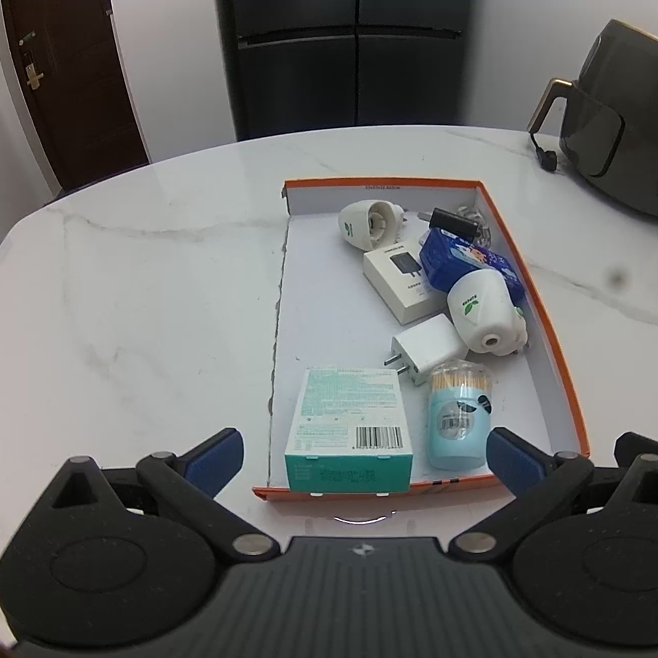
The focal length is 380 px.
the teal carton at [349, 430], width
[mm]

That'd be about 69mm.

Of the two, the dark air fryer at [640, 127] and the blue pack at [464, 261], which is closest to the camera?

Should be the blue pack.

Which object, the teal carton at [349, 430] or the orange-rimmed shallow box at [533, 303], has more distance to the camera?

That's the orange-rimmed shallow box.

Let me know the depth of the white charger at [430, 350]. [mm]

It's roughly 294mm from the lens.

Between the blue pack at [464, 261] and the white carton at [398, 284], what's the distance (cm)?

The distance is about 6.3cm.

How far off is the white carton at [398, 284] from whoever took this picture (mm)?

Roughly 331mm.

